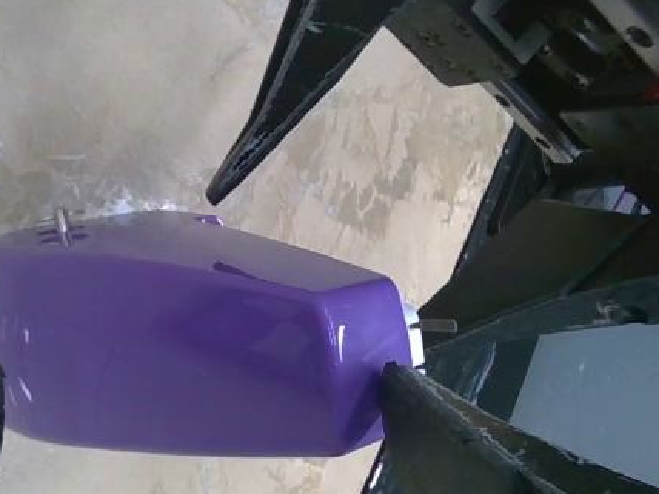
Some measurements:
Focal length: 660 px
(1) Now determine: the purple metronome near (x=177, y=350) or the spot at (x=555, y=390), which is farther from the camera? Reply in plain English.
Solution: Of the two, the purple metronome near (x=177, y=350) and the spot at (x=555, y=390), the farther is the spot at (x=555, y=390).
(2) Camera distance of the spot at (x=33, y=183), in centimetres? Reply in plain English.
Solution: The depth of the spot at (x=33, y=183) is 29.3 cm.
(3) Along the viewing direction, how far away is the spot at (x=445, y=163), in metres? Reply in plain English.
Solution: In this image, the depth of the spot at (x=445, y=163) is roughly 0.503 m.
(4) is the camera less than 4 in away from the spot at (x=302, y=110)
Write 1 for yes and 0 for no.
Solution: 0
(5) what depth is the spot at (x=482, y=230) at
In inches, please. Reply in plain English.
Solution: From the viewpoint of this photo, the spot at (x=482, y=230) is 20.8 in away.
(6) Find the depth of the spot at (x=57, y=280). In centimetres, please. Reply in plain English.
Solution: The spot at (x=57, y=280) sits 18.9 cm from the camera.
